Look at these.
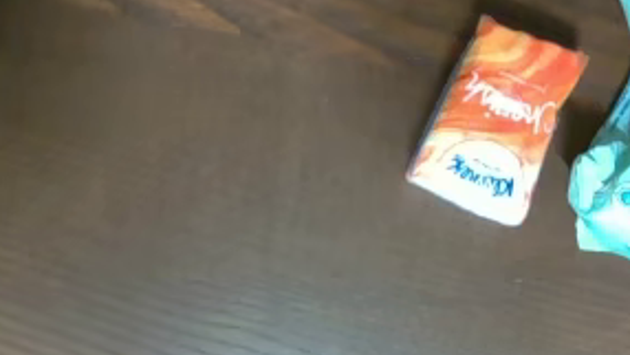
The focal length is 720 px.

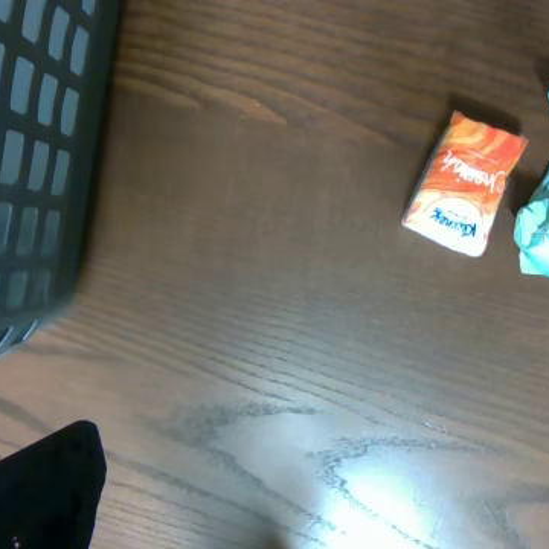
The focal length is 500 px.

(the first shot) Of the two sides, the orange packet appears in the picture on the right.
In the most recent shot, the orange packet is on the right.
